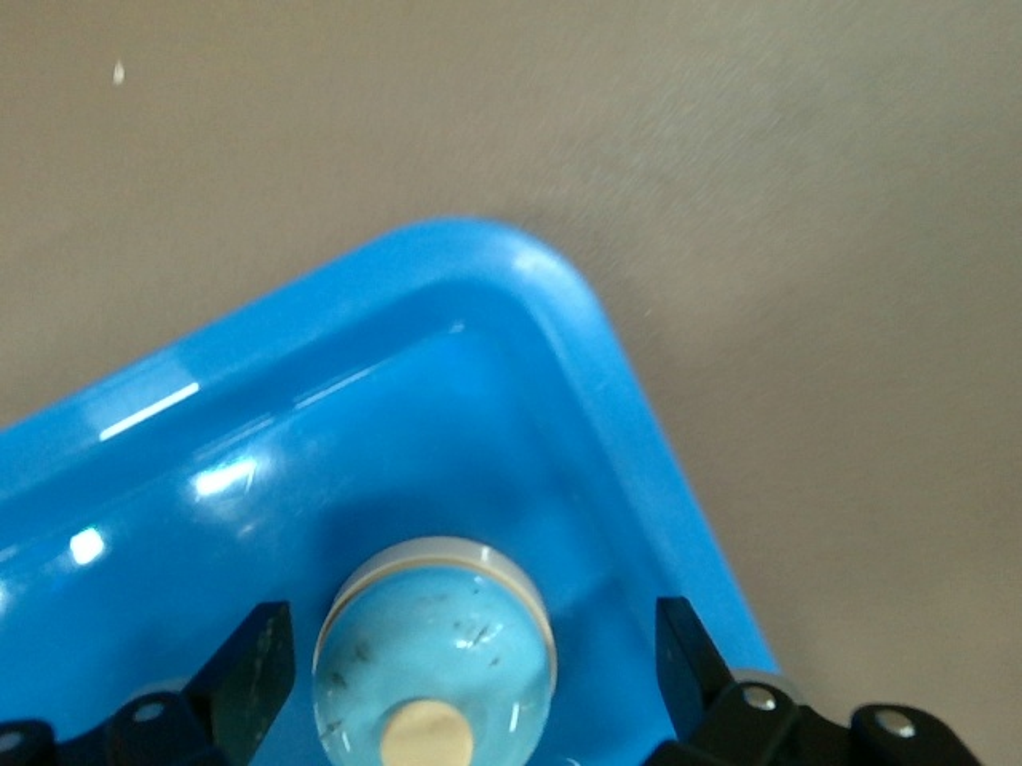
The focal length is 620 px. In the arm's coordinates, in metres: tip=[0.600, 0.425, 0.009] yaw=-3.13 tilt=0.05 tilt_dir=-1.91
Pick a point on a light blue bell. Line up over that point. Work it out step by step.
Light blue bell: pixel (435, 647)
Spot straight below the gripper: (474, 610)
Error right in the image ≈ -0.007 m
Error up in the image ≈ 0.005 m (measured in the arm's xy plane; from this camera angle, the point appears below the landing spot)
Image right, in the arm's axes = (cos(yaw), sin(yaw)) = (cos(-3.13), sin(-3.13)) = (-1.000, -0.012)
Image up, in the arm's axes = (-sin(yaw), cos(yaw)) = (0.012, -1.000)
Move = error right * image right + error up * image up = -0.007 * (-1.000, -0.012) + 0.005 * (0.012, -1.000) = (0.007, -0.005) m
New position = tip + move = (0.600, 0.425) + (0.007, -0.005) = (0.607, 0.420) m
Distance to move = sqrt(0.007^2 + (-0.005)^2) = 0.009 m
Lined up before moving (within 0.02 m)? 0.009 < 0.02, so yes
